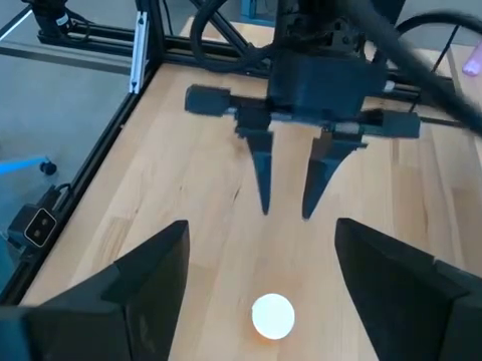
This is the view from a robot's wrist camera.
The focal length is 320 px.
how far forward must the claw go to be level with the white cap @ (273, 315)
Around 7.1 inches to go.

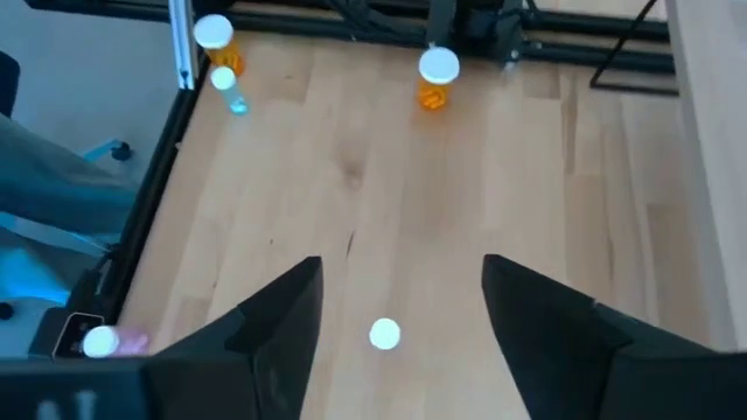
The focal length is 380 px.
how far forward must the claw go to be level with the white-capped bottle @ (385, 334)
Around 6.9 inches to go.

